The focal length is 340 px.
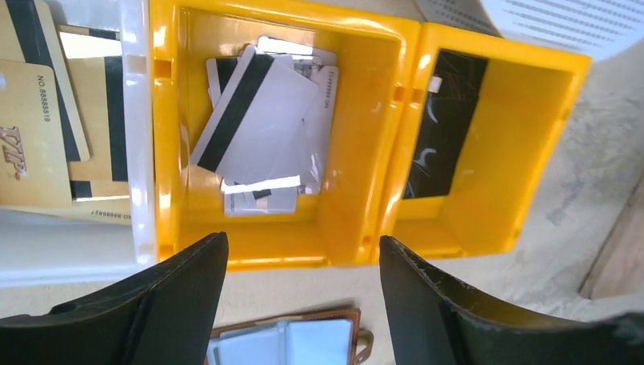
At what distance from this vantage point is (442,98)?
263 mm

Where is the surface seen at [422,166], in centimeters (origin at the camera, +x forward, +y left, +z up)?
(28.4, -8.3, 1.3)

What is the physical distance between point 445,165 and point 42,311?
1.095ft

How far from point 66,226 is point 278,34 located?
18.9cm

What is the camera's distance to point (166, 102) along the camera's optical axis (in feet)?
0.48

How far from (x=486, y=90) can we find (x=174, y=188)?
0.24m

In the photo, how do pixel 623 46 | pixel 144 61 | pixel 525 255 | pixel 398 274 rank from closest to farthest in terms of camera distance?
pixel 398 274 → pixel 144 61 → pixel 623 46 → pixel 525 255

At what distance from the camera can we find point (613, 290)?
0.46 metres

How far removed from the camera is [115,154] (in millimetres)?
210

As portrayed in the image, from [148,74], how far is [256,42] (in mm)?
90

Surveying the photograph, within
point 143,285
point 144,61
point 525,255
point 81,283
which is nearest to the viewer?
point 143,285

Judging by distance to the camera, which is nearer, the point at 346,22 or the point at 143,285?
the point at 143,285

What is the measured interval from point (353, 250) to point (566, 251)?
13.46 inches

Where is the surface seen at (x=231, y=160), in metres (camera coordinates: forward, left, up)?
(0.234, 0.061, 0.015)

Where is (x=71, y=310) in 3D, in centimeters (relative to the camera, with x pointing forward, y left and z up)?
(6.8, 5.0, -2.5)

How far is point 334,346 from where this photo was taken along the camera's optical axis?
342 millimetres

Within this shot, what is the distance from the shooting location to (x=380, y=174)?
0.639ft

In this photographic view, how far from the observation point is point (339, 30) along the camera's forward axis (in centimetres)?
15.8

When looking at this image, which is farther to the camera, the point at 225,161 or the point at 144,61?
the point at 225,161

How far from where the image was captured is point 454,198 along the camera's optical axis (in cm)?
29.9

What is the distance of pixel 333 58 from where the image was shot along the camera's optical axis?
0.766 feet

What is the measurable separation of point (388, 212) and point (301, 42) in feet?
0.40

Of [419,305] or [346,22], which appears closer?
[419,305]
